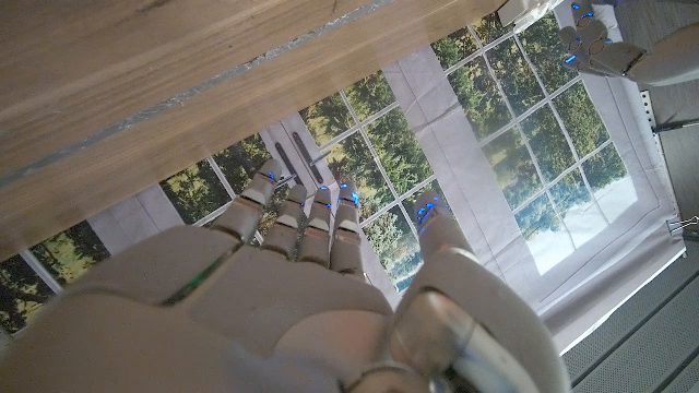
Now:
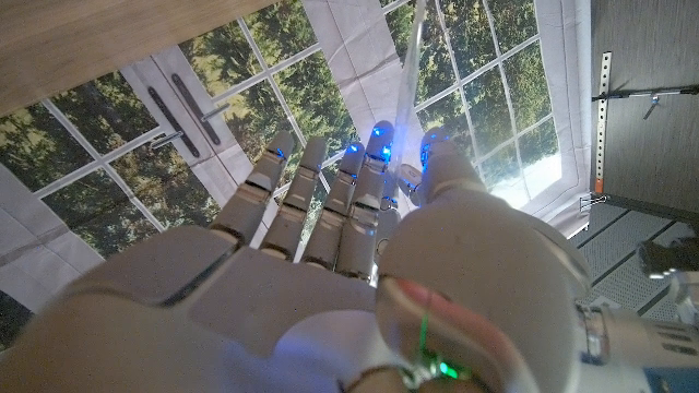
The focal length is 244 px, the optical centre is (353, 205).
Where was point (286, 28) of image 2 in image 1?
[373, 93]
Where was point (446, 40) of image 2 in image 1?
[498, 88]
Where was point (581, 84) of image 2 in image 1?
[635, 110]
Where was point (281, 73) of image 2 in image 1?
[369, 125]
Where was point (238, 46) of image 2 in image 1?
[339, 109]
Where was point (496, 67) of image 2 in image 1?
[546, 104]
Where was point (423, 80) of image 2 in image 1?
[483, 120]
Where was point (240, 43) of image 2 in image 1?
[341, 106]
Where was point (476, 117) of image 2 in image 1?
[536, 147]
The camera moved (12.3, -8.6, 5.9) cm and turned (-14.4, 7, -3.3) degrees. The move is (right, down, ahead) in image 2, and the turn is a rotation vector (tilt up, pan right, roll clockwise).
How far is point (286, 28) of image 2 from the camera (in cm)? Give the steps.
In image 1: (373, 93)
Lens distortion: small, but non-square pixels can throw off triangulation
Depth ≈ 45.5 cm
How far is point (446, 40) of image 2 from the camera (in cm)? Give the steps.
In image 1: (498, 88)
Lens distortion: small, but non-square pixels can throw off triangulation
Depth ≈ 54.9 cm
